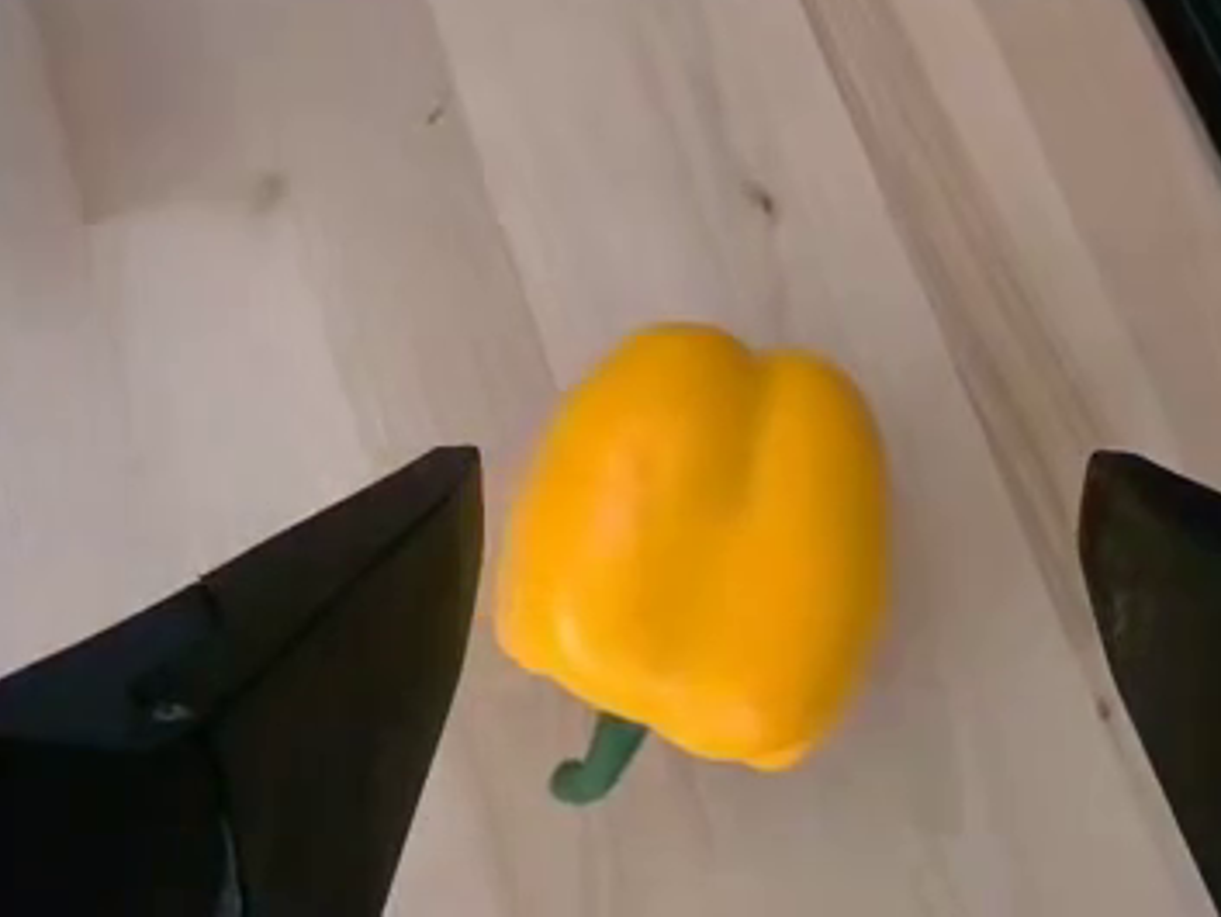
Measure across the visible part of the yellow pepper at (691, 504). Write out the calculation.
True size: about 7.5 cm
Endpoints: (691, 327), (691, 752)
Size in pixels = 752 - 327 = 425 px
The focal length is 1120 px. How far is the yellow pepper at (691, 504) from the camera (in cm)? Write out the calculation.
Depth = focal length * true size / size in pixels = 1120 * 7.5 / 425 = 19.8 cm
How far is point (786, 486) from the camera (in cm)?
19.7
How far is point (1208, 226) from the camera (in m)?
0.29
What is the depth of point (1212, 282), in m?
0.29
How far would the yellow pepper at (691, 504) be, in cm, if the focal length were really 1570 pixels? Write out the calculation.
Depth = focal length * true size / size in pixels = 1570 * 7.5 / 425 = 27.7 cm
